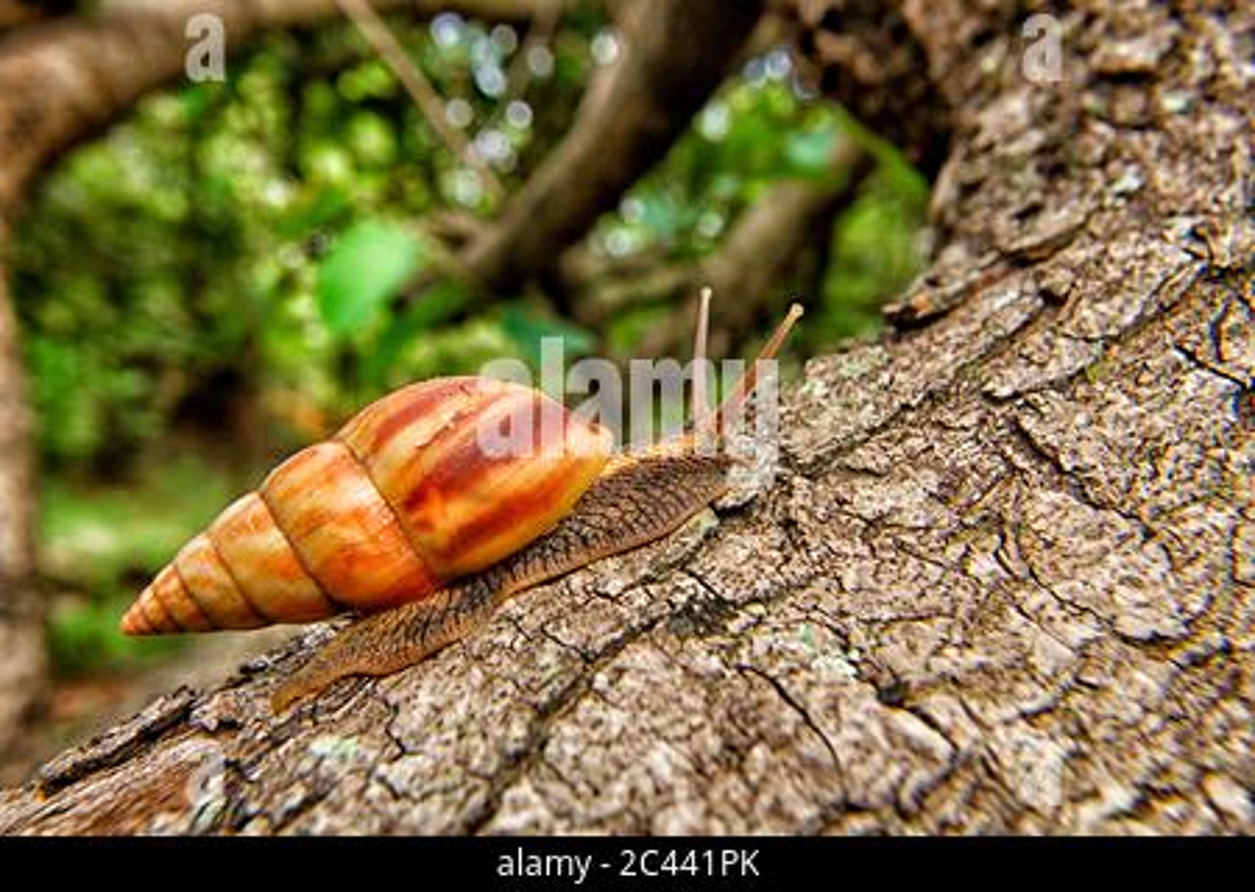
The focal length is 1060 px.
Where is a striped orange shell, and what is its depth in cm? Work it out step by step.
Position in the image: (380, 511)
Opposite edges: (124, 623), (598, 427)
Apparent size = sqrt((598 - 124)^2 + (623 - 427)^2) = 513 px
Physical size: about 6.3 cm
Depth = focal length * physical size / apparent size = 1060 * 6.3 / 513 = 13.0 cm
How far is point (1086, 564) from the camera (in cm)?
11.2
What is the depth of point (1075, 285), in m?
0.135
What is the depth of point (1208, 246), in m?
0.132
